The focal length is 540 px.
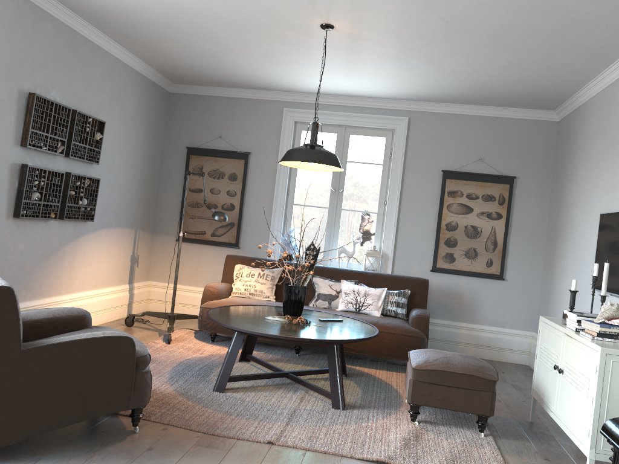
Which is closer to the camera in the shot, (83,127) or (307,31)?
(307,31)

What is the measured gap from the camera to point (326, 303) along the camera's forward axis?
527 centimetres

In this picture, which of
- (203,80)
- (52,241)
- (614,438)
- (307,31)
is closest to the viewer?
(614,438)

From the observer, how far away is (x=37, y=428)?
2.49 metres

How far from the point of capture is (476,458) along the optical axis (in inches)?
119

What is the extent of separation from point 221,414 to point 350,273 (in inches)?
99.9

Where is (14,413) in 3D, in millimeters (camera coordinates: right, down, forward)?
(-1330, 836, 2420)

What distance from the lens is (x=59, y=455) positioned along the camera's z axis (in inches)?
99.3

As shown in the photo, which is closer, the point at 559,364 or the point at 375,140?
the point at 559,364

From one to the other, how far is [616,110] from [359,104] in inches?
106

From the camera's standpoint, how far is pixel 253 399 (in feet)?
11.8

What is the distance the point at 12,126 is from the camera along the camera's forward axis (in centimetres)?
396

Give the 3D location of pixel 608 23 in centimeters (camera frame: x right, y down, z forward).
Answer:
(195, -134, 350)

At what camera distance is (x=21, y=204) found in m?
4.06

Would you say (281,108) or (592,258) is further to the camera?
(281,108)

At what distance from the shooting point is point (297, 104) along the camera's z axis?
20.5 ft

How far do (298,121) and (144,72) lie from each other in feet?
5.81

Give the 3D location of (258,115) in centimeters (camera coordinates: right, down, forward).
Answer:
(-60, -134, 631)

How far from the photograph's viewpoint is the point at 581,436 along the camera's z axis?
9.31 feet

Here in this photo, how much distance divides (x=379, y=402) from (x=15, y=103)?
3.45 metres

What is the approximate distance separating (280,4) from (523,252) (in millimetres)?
3740

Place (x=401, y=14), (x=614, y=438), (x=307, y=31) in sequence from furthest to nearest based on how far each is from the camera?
(x=307, y=31), (x=401, y=14), (x=614, y=438)

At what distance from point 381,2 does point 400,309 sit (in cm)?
285
